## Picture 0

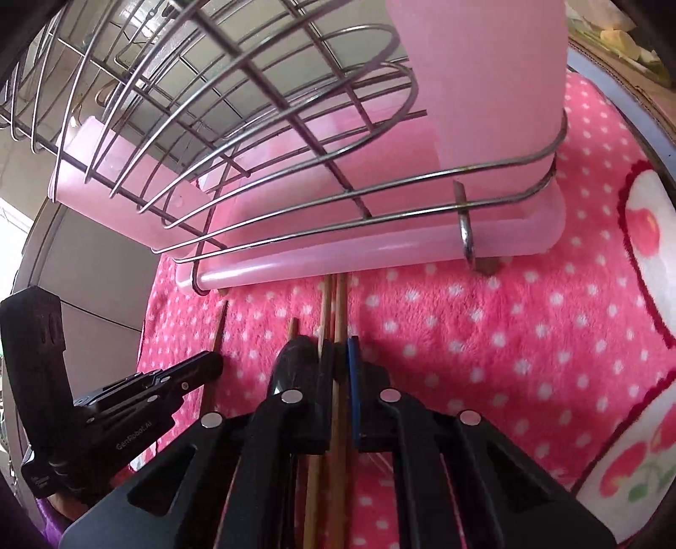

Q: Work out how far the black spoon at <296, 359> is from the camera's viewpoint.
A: 119 mm.
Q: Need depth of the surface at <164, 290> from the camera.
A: 251 mm.
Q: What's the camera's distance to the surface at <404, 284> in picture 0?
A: 132 mm.
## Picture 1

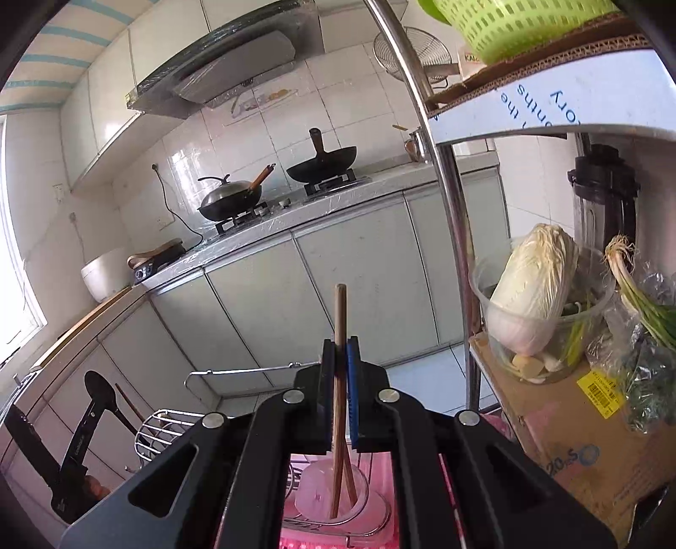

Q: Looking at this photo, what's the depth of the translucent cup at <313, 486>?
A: 166 mm.
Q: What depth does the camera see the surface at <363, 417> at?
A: 74 mm.
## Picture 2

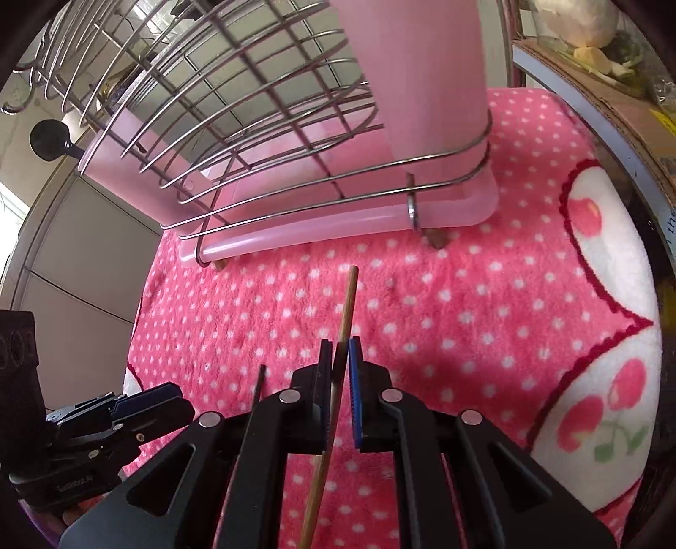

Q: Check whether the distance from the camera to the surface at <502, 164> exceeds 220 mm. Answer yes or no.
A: No.
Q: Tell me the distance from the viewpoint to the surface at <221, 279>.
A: 222 mm.
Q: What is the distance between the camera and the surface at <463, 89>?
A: 73 mm.
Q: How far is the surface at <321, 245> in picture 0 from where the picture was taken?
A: 123 mm.
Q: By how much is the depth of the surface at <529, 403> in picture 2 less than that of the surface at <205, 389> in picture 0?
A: 72 mm.
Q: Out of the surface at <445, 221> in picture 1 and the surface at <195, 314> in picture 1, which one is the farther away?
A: The surface at <195, 314> in picture 1.
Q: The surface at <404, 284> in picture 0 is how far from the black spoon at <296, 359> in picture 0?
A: 66 mm.
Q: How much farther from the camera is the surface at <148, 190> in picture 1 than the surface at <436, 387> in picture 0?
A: 1209 mm.
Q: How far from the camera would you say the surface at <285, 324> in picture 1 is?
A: 1015 mm.
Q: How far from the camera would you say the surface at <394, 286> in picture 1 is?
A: 940 mm.
